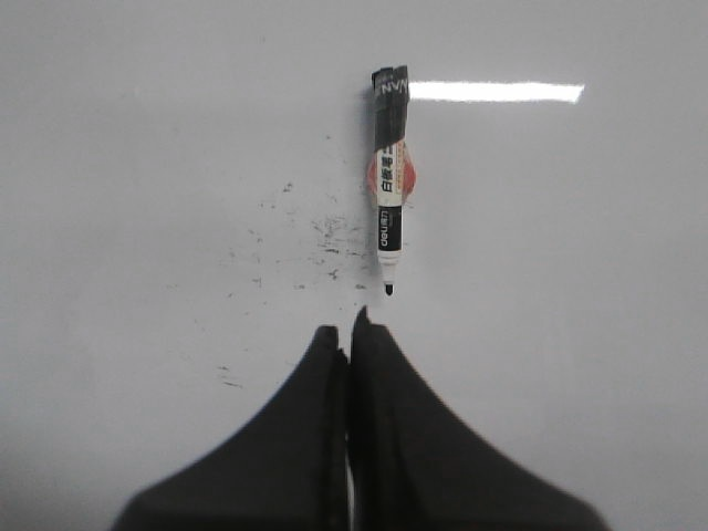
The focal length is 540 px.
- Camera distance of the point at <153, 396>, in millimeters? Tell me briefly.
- Relative to the camera, the point at <153, 396> sits at a depth of 381 mm.
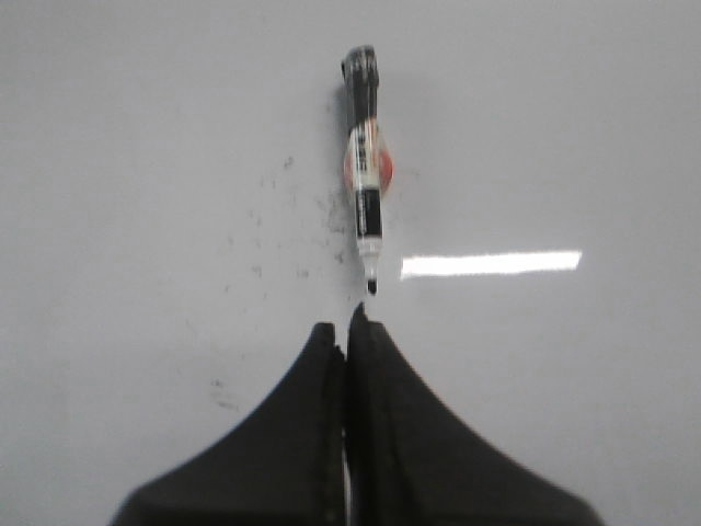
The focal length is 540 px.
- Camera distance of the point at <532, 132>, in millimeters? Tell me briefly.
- Relative to the camera, the point at <532, 132> sits at a depth of 331 mm.
